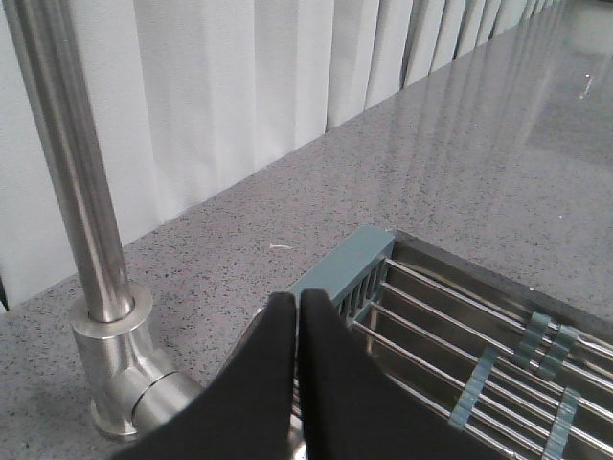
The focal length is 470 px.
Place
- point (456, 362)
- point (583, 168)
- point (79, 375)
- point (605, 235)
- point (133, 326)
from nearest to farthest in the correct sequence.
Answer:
point (133, 326), point (79, 375), point (456, 362), point (605, 235), point (583, 168)

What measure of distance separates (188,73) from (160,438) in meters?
0.41

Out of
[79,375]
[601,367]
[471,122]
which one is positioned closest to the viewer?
[79,375]

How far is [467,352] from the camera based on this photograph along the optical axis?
1.500ft

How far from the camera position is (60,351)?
1.134 ft

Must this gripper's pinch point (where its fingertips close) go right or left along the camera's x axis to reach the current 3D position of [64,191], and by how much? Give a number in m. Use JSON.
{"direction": "left", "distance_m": 0.101}

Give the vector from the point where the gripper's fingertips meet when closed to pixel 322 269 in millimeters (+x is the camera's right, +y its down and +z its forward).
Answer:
(26, 23, 308)

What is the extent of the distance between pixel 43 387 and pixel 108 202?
17.3cm

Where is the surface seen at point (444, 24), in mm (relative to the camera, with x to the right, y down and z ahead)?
(274, -338, 862)

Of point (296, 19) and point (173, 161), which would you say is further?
point (296, 19)

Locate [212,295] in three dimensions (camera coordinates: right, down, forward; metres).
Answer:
(-0.068, 0.071, 0.400)

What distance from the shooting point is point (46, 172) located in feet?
1.14

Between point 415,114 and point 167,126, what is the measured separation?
430 millimetres

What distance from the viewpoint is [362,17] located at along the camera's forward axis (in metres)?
0.62

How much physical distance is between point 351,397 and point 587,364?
421 millimetres

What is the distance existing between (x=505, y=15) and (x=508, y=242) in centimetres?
87.5

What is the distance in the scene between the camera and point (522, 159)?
631 millimetres

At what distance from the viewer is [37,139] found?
0.33 m

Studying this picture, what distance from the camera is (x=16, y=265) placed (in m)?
0.36

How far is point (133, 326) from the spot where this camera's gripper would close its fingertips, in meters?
0.17

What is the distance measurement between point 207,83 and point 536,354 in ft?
1.27

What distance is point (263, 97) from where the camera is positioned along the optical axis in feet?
1.75

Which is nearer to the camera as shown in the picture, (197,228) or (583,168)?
(197,228)

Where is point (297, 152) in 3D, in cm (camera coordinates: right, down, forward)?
(0.5, -7.6, 61.3)

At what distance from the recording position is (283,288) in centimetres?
41.0

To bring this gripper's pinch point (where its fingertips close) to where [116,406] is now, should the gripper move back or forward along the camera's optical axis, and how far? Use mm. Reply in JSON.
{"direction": "forward", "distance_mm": 153}

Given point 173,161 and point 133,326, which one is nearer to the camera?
point 133,326
